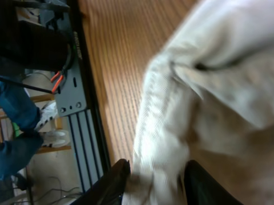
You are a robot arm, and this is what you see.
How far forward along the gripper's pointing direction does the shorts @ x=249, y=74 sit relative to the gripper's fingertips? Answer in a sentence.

Only counting the approach direction, the shorts @ x=249, y=74 are forward of the fingertip plane by 99mm.

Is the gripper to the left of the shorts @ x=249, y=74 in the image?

yes

